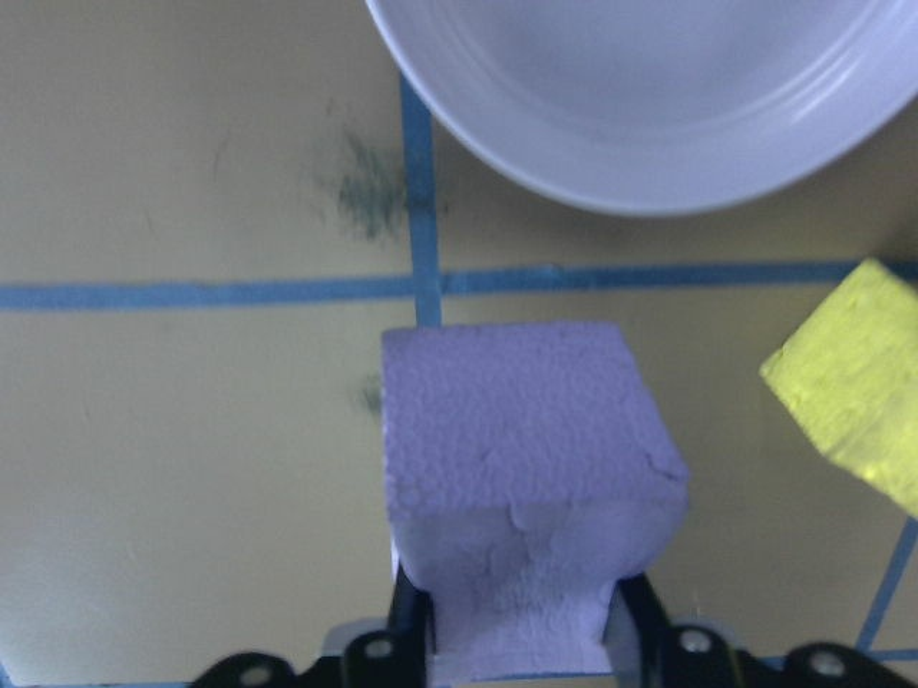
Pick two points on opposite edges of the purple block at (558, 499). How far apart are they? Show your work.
True span ≈ 5.5 cm
Edge pixels: (388, 508), (688, 493)
Apparent span = √((688 − 388)² + (508 − 493)²) = 300 px
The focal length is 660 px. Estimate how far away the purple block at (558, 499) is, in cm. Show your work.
Depth = focal length × true span ÷ apparent span = 660 × 5.5 ÷ 300 = 12.1 cm
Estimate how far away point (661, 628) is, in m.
0.117
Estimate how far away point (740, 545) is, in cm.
33.5
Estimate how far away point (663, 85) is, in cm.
22.3
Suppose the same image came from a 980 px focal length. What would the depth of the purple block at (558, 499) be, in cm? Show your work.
Depth = focal length × true span ÷ apparent span = 980 × 5.5 ÷ 300 = 18.0 cm
